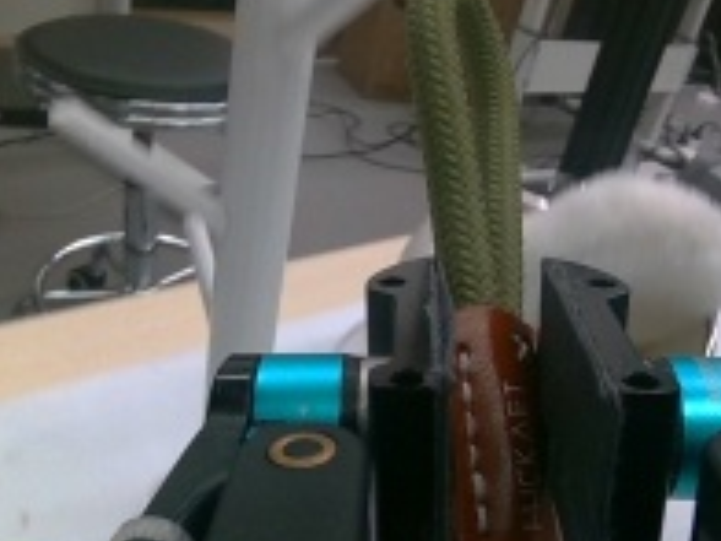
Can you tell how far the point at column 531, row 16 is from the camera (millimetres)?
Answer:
approximately 2253 mm
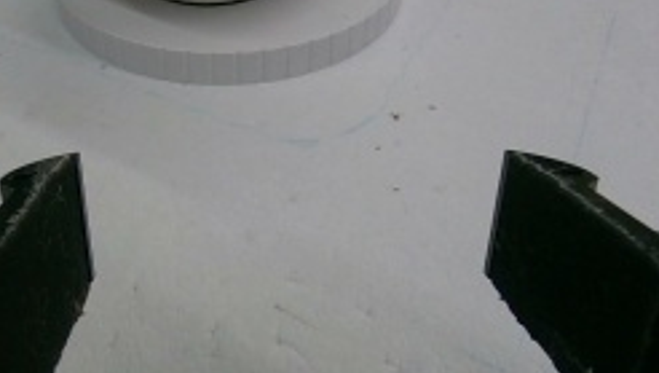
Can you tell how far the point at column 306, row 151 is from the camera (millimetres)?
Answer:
approximately 214 mm
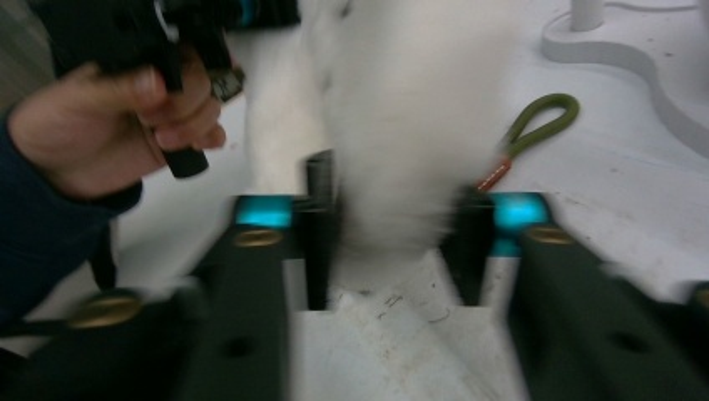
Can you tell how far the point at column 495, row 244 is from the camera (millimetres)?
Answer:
approximately 87 mm
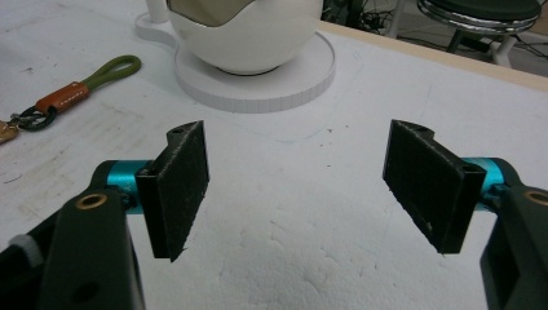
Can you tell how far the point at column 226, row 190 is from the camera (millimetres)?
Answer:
approximately 191 mm
